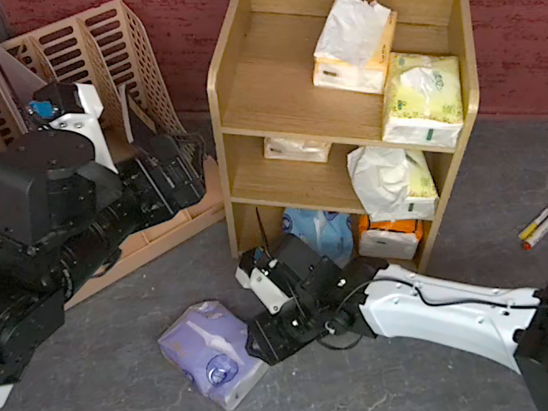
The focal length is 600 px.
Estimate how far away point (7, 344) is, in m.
0.385
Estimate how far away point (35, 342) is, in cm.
40.9
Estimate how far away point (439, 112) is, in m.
0.732
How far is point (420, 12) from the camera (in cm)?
89.4
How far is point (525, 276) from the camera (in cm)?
102.3
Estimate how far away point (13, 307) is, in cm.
38.5
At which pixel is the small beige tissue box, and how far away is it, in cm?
(300, 150), 90.7 cm
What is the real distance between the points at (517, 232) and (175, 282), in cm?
59.5
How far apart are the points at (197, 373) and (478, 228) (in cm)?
54.3
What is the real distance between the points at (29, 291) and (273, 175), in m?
0.529
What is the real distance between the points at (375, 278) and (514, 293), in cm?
15.1
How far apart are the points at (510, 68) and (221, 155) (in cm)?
66.2
